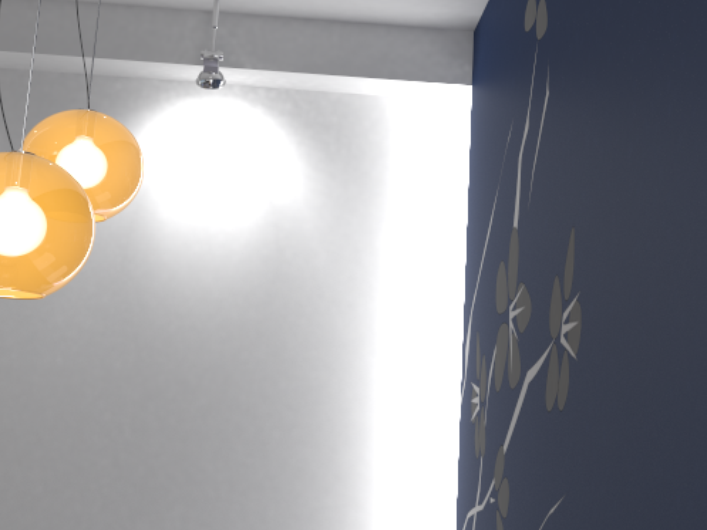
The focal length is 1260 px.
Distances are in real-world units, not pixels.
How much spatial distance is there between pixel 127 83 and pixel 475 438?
269cm

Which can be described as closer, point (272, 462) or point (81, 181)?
point (81, 181)

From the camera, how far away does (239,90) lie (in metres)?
6.80

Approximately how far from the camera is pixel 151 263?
6631 millimetres

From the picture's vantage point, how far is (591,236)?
3.83 metres

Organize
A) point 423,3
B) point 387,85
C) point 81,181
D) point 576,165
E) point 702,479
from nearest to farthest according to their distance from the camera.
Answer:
point 702,479 < point 81,181 < point 576,165 < point 423,3 < point 387,85

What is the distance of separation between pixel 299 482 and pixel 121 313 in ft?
4.14

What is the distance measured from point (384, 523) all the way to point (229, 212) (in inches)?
70.6

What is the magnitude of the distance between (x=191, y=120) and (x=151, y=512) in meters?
2.05

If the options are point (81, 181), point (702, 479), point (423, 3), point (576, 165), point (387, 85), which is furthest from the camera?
point (387, 85)

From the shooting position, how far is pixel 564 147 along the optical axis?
14.0 feet

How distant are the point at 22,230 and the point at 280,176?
13.8 ft

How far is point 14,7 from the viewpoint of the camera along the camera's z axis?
6.48m

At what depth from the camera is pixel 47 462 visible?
6.44m

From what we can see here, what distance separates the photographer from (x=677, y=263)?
9.78ft

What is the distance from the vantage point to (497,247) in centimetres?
550

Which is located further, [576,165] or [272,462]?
[272,462]

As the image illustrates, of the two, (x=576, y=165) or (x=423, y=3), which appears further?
(x=423, y=3)

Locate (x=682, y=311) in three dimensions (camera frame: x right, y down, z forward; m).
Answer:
(0.76, 0.11, 2.93)

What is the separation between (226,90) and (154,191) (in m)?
0.68

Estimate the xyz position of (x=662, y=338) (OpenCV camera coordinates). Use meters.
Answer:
(0.74, 0.18, 3.07)

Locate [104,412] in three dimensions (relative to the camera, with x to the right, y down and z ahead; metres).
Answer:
(-1.27, 0.75, 6.50)

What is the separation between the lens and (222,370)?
6568 millimetres
